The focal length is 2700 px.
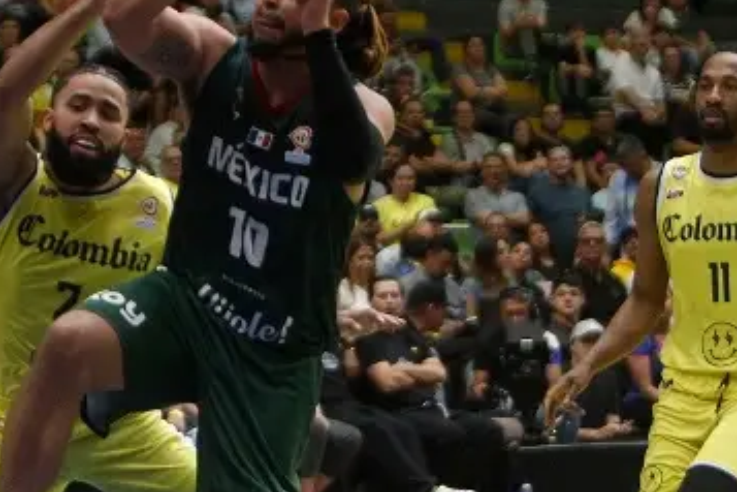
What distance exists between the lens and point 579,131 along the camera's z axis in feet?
73.4

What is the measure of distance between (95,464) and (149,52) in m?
1.25

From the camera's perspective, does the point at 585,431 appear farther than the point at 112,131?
Yes

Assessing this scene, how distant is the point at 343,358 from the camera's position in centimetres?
1550

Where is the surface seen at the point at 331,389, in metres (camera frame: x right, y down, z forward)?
(-0.21, 0.82, 15.40)

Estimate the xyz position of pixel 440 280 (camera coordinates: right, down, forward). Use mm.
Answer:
(440, 208, 16444)

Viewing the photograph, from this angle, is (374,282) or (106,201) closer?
(106,201)

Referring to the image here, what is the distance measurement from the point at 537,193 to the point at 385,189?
3.95 feet

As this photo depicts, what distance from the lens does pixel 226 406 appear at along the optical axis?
599 centimetres

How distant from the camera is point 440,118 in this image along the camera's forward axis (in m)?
21.2

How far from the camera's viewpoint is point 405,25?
22.8 m

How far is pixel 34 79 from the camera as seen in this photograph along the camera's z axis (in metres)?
6.28

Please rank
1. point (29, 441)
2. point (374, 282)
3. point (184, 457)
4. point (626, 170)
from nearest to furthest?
point (29, 441) → point (184, 457) → point (374, 282) → point (626, 170)

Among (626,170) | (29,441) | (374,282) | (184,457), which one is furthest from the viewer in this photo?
(626,170)

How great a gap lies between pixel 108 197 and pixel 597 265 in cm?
1103

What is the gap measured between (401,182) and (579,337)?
1.97 meters

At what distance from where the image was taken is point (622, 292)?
17.8 metres

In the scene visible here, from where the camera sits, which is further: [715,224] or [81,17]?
[715,224]

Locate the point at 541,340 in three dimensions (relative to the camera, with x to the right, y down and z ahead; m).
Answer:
(1.06, 0.57, 16.50)

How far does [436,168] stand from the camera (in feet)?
64.2

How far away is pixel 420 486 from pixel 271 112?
31.9 feet

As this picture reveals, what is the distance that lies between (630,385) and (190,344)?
1166cm

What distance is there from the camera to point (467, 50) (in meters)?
21.6
